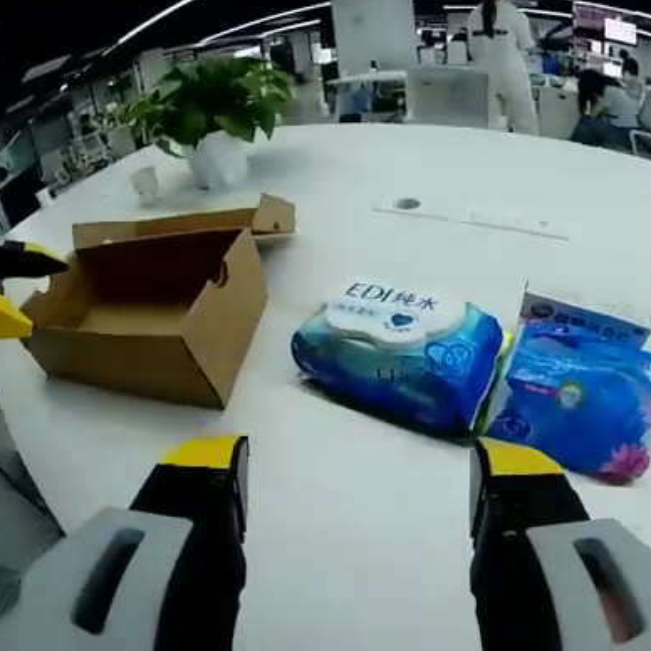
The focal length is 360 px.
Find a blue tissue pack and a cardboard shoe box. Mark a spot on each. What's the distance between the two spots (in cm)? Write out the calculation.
Blue tissue pack: pixel (405, 356), depth ≈ 22.6 cm
Cardboard shoe box: pixel (151, 314), depth ≈ 38.0 cm
Gap in the image plane ≈ 28.3 cm
Depth gap = 38.0 − 22.6 = 15.4 cm
Straight-line distance = √(gap in the image plane² + depth gap²) = √(28.3² + 15.4²) = 32.2 cm
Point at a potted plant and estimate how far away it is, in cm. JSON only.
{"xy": [208, 106], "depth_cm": 60.0}
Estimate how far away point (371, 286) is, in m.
0.29
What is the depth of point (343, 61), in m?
4.63
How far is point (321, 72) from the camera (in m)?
4.87
